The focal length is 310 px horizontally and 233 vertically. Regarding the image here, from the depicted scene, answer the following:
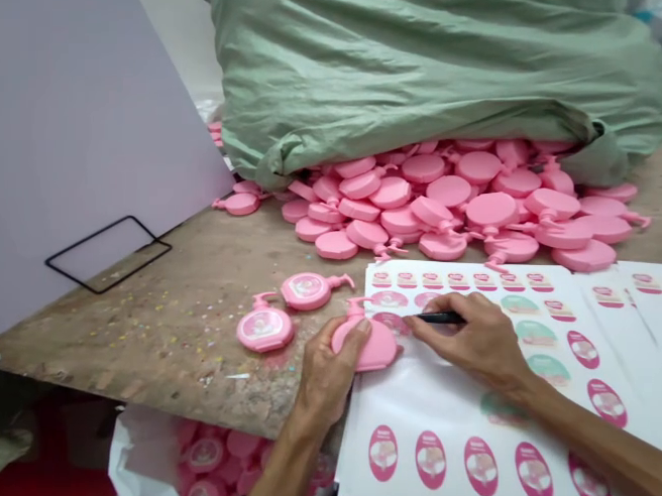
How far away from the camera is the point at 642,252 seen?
1.437ft

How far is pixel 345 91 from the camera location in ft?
1.564

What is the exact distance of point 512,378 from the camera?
27.1 centimetres

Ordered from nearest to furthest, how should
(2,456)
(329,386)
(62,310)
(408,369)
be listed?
1. (329,386)
2. (408,369)
3. (62,310)
4. (2,456)

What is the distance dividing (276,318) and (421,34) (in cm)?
56.5

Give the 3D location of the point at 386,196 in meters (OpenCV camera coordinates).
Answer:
(0.086, -0.106, 0.486)

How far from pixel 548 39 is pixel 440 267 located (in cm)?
44.6

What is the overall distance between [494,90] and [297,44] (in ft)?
1.057

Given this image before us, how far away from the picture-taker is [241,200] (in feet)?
2.054

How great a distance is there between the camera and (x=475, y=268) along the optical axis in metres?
0.437

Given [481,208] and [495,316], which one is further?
[481,208]

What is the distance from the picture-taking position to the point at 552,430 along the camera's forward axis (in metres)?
0.260

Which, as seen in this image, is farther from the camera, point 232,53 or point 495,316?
point 232,53

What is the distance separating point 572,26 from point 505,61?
99 millimetres

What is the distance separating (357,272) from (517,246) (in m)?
0.229

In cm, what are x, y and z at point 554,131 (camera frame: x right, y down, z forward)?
(30.5, -21.2, 42.5)

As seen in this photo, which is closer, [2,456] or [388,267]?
[388,267]

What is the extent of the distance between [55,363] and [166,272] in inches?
7.96

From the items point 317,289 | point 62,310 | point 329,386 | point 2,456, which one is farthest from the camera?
point 2,456

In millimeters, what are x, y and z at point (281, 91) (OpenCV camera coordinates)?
(-81, -343, 509)

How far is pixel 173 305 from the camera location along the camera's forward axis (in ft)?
1.516

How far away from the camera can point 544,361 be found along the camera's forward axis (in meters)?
0.322

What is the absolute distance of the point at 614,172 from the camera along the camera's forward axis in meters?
0.474
